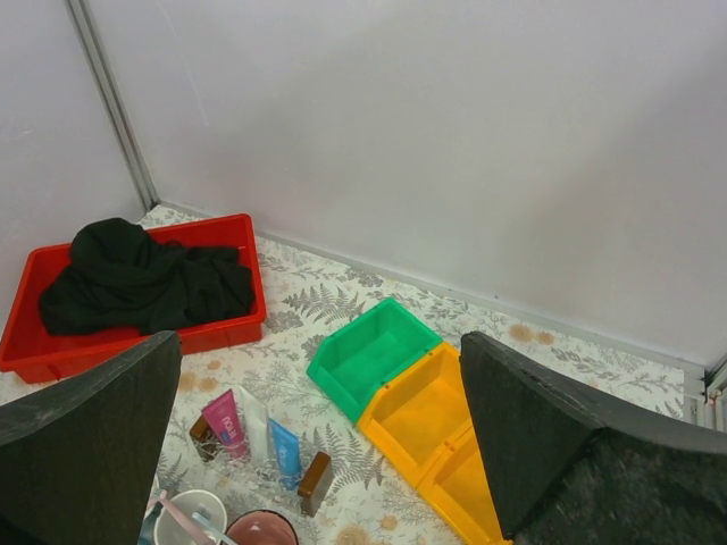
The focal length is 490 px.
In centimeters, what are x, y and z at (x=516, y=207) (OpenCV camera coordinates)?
(23.6, -10.2, 78.7)

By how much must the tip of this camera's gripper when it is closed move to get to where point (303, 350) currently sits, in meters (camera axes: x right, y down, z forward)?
(-0.091, 0.114, 0.693)

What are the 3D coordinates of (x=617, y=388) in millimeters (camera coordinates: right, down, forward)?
(396, 183, 798)

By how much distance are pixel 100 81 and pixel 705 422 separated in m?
1.215

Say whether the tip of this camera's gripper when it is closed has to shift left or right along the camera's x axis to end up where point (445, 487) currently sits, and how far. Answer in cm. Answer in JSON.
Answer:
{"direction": "right", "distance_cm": 12.5}

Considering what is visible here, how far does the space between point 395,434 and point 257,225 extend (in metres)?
0.555

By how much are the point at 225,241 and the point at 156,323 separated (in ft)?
0.836

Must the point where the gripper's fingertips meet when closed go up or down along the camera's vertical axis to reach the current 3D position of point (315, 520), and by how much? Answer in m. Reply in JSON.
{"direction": "down", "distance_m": 0.311}

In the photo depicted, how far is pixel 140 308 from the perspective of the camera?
843mm

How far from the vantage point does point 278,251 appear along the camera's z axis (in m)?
1.018

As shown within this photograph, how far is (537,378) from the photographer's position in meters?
0.103

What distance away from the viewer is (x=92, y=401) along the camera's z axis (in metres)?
0.088

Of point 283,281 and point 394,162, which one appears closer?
point 394,162

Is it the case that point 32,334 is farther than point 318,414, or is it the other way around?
point 32,334

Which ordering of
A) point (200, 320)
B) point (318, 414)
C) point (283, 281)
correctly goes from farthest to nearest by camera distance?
point (283, 281) > point (200, 320) > point (318, 414)

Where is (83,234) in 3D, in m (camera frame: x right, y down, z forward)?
(-0.515, -0.070, 0.861)

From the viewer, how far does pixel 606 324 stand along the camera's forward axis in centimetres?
86.6

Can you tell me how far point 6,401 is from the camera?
75.8 centimetres

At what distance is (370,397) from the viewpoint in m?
0.703

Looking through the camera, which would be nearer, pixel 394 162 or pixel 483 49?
pixel 483 49

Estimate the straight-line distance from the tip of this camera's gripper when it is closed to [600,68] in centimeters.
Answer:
61.8

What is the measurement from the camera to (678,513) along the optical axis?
0.200ft

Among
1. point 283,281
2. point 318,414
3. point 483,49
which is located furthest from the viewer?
point 283,281

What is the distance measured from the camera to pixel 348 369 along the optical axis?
813mm

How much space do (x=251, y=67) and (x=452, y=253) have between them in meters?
0.472

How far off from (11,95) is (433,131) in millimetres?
716

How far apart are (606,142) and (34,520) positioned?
0.735m
